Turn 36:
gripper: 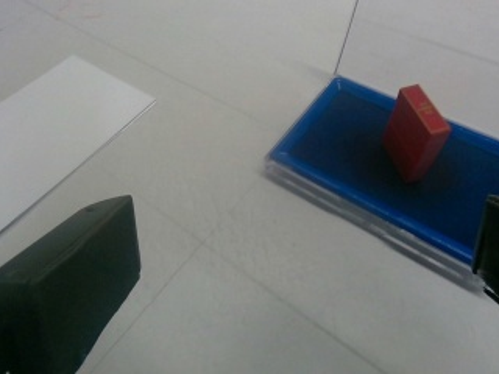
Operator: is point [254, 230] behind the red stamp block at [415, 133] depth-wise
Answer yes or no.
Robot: Yes.
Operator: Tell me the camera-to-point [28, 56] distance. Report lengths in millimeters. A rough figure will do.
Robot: 308
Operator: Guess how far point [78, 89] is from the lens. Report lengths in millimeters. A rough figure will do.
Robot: 278
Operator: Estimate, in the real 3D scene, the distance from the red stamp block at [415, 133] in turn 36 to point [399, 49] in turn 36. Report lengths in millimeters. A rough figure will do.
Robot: 141
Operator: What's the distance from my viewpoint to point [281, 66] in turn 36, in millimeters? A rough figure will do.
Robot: 268
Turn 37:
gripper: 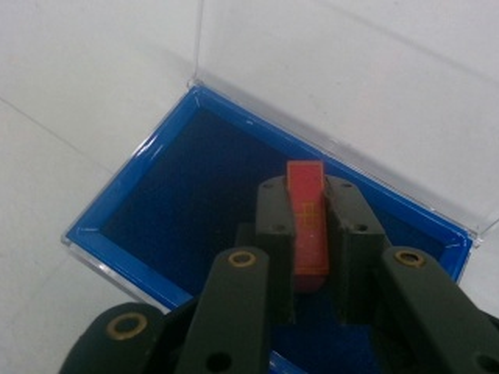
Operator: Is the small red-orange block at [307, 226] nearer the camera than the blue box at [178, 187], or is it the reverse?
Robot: small red-orange block
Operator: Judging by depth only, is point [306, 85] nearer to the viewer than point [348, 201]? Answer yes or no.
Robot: No.
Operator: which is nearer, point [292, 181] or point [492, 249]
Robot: point [292, 181]
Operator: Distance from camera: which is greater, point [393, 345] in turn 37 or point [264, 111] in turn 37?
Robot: point [264, 111] in turn 37
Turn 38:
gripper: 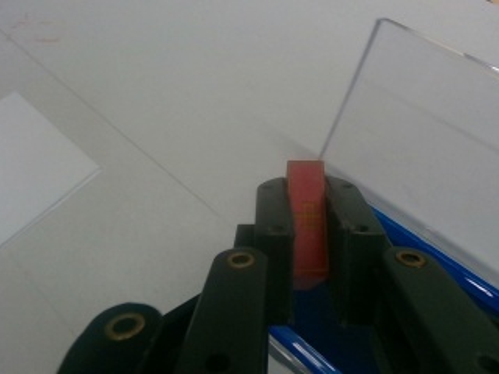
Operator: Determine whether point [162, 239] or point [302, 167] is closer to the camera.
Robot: point [302, 167]
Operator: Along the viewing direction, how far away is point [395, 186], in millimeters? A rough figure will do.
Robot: 198
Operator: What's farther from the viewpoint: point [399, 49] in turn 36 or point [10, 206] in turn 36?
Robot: point [399, 49] in turn 36
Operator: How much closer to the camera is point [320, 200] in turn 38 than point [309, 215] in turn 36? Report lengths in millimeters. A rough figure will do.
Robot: 100
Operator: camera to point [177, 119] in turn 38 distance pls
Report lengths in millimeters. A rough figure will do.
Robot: 235
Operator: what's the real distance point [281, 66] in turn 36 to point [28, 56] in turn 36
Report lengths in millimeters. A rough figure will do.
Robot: 222
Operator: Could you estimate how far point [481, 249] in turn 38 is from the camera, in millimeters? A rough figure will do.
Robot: 175
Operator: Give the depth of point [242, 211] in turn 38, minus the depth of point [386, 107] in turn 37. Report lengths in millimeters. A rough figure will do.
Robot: 31
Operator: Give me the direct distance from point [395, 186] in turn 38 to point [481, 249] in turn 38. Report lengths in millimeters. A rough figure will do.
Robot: 57
